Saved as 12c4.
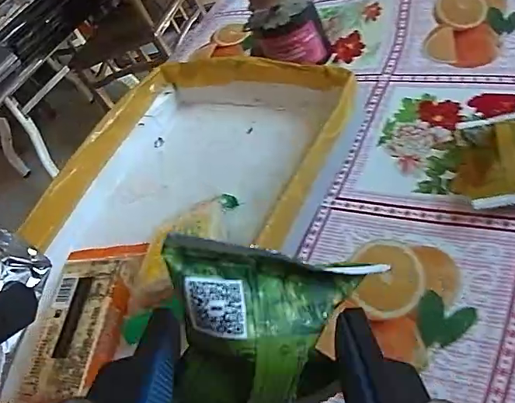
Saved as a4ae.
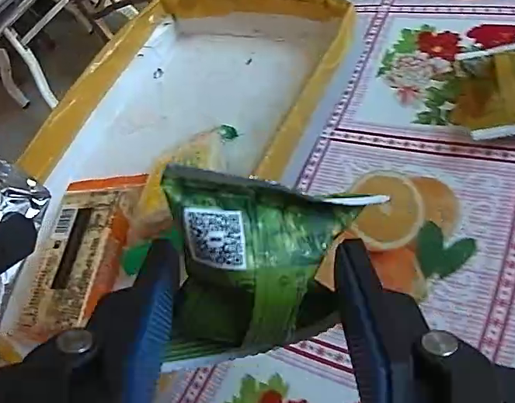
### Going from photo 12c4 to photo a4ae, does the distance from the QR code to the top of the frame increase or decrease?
Decrease

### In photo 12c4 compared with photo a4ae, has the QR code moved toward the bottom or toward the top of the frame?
Toward the bottom

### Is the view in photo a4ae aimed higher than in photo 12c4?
No

